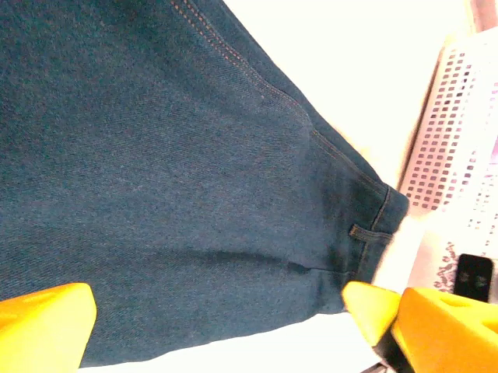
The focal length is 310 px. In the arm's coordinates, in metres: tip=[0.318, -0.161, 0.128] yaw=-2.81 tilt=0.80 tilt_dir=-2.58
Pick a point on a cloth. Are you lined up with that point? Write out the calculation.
Cloth: pixel (175, 179)
Spot straight below the gripper: (101, 207)
Gap right in the picture ~ 0.048 m
Gap up in the picture ~ 0.009 m
Picture right, in the arm's axes = (cos(yaw), sin(yaw)) = (cos(-2.81), sin(-2.81)) = (-0.946, -0.326)
Picture up, in the arm's axes = (-sin(yaw), cos(yaw)) = (0.326, -0.946)
Move = gap right * picture right + gap up * picture up = 0.048 * (-0.946, -0.326) + 0.009 * (0.326, -0.946) = (-0.042, -0.024) m
Goal = tip + move = (0.318, -0.161) + (-0.042, -0.024) = (0.276, -0.185) m
Length of the move = sqrt((-0.042)**2 + (-0.024)**2) = 0.048 m
Lined up (within 0.02 m)? 0.048 >= 0.02, so no
